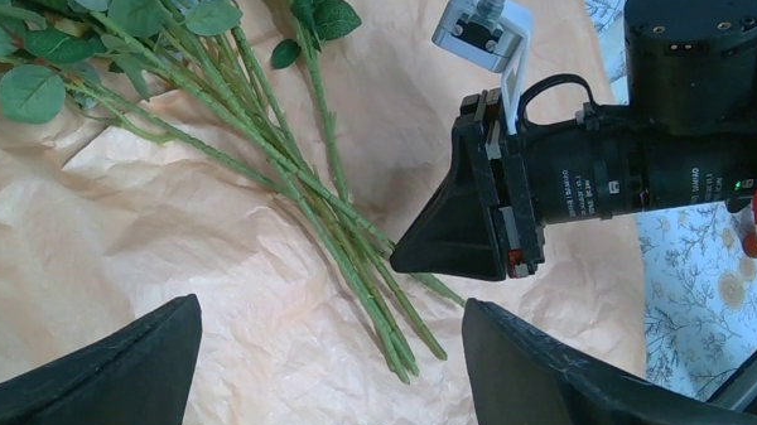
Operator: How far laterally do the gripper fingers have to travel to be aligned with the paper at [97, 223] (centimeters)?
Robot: left by 13.7 centimeters
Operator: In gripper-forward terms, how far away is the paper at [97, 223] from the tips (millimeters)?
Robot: approximately 127 millimeters
